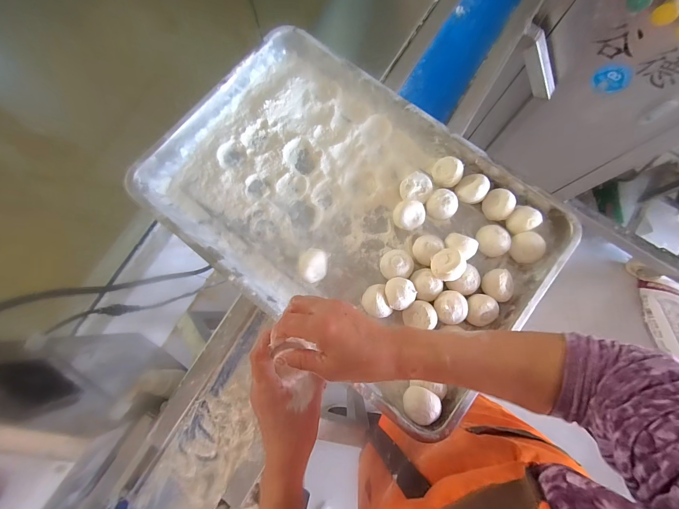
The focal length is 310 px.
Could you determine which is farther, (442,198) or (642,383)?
(442,198)

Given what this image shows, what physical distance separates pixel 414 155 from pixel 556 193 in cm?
85.3

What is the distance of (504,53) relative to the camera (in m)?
0.565

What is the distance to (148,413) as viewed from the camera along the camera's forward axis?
460 millimetres

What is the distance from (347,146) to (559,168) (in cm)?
87.1

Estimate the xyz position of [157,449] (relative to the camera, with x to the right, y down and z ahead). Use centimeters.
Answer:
(-24.9, 26.7, 42.0)

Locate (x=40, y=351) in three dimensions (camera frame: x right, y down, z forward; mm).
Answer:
(-418, 136, 428)

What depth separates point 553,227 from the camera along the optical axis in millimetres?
447

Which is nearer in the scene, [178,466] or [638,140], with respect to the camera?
[178,466]

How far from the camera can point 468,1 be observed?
0.586m

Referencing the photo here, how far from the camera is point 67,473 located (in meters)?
0.353

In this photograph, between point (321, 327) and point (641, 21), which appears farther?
point (641, 21)

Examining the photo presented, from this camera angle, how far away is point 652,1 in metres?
0.560

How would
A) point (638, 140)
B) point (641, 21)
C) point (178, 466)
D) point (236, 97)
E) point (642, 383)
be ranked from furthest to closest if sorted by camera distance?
point (638, 140)
point (641, 21)
point (236, 97)
point (178, 466)
point (642, 383)

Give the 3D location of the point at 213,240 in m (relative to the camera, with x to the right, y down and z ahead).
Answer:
(-0.187, -0.021, 0.457)

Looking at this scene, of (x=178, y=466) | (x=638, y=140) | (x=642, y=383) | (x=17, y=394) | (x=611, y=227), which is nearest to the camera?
(x=642, y=383)

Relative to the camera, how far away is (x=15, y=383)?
1.170 ft

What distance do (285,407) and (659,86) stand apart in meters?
0.985

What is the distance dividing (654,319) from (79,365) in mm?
1628

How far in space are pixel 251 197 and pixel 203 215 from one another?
8.2 cm

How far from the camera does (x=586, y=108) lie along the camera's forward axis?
80.7 cm

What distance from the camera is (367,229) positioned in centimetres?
47.9

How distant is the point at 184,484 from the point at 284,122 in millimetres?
553
